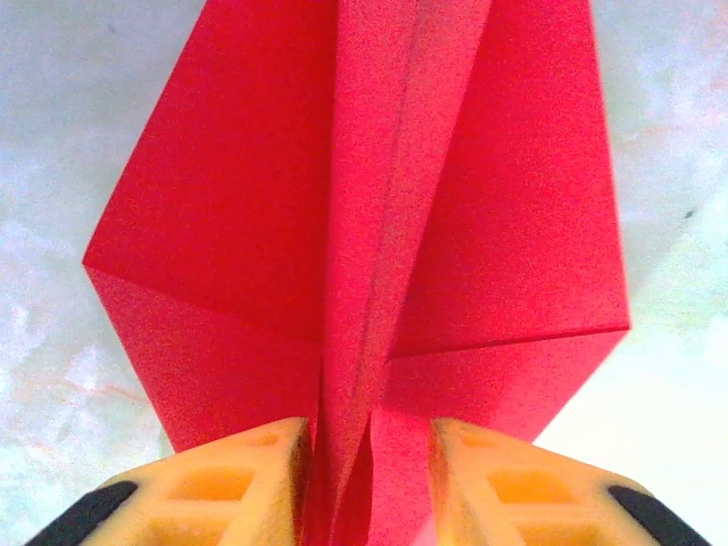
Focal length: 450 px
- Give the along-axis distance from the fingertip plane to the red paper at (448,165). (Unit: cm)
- 2.9 centimeters.
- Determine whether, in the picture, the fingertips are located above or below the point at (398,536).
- Above.
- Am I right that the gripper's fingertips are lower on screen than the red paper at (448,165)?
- Yes.
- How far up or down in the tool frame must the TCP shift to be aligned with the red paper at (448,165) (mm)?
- 45 millimeters up.
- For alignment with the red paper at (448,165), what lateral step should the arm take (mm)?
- 17 millimeters right.
